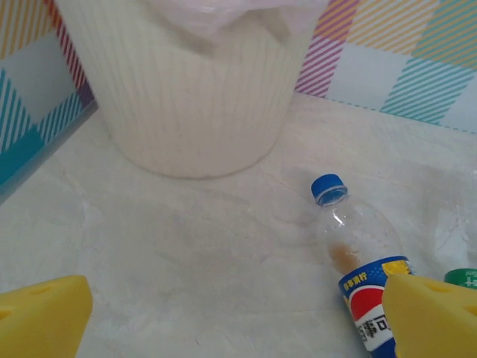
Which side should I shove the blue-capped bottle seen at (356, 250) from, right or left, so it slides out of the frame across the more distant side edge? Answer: right
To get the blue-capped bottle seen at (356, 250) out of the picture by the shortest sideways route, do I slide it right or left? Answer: right
